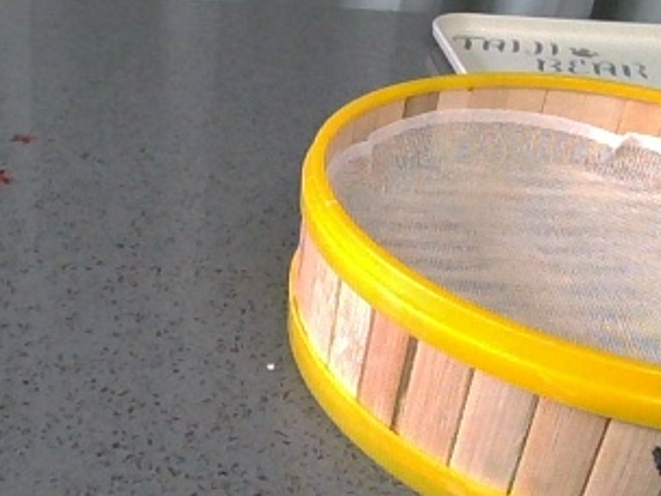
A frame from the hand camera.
Question: Depth estimate for the spot at column 42, row 418, please. Measure in cm.
Answer: 27.1

Question: Depth estimate for the spot at column 146, row 257, please. Measure in cm.
Answer: 36.4

Question: Depth estimate for the spot at column 492, row 138, please. Measure in cm.
Answer: 40.6

Question: Depth estimate for the spot at column 483, row 390, please. Measure in cm.
Answer: 23.9

Question: Depth estimate for the spot at column 188, row 325, please. Measure in cm.
Answer: 32.5

Question: Depth estimate for the spot at column 101, row 479, please. Measure in cm.
Answer: 25.2

